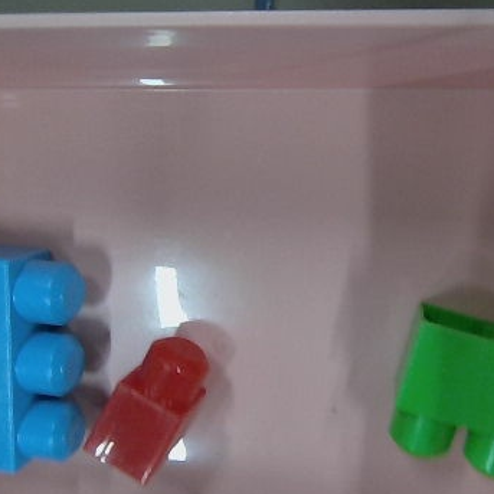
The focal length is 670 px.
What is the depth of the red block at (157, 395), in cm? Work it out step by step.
Real size: about 6.1 cm
Edge pixels: (117, 468), (188, 341)
Apparent size = sqrt((188 - 117)^2 + (468 - 341)^2) = 145 px
Depth = focal length * real size / apparent size = 670 * 6.1 / 145 = 28.2 cm
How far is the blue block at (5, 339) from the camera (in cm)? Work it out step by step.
Real size: about 9.7 cm
Edge pixels: (5, 247), (5, 471)
Apparent size = 471 - 247 = 224 px
Depth = focal length * real size / apparent size = 670 * 9.7 / 224 = 29.0 cm
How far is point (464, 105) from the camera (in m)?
0.268
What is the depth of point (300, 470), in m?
0.309
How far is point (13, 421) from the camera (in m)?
0.283
